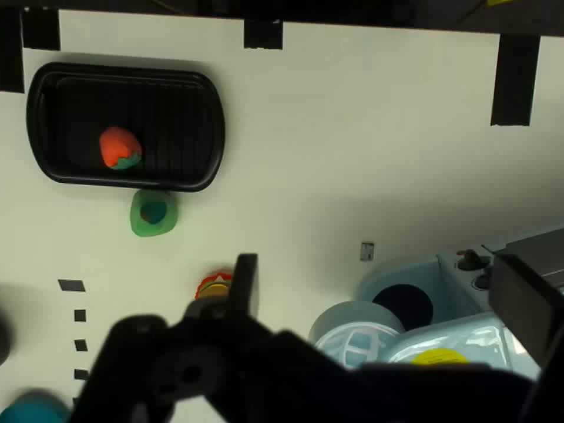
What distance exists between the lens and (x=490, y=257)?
50.3cm

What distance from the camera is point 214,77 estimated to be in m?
0.564

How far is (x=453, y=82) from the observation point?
548 millimetres

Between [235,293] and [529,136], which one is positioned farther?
[529,136]

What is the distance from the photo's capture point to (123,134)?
21.97 inches

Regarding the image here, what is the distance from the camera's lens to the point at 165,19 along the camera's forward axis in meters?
0.549

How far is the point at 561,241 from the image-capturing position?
0.486m

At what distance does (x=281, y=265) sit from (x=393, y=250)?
16.0 cm

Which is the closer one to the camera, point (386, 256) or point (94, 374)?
point (94, 374)

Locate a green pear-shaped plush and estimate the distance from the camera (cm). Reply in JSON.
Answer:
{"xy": [153, 214], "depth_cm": 53.5}

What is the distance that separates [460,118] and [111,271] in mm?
534

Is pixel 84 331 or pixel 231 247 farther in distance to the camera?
pixel 84 331

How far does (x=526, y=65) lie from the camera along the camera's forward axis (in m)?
0.538

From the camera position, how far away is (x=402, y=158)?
22.56 inches

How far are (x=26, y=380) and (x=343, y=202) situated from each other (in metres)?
0.582

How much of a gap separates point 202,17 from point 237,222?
270 millimetres

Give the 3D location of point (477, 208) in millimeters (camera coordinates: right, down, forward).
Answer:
(266, -4, 582)

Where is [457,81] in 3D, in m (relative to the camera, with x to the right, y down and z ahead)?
(0.225, -0.165, 0.547)
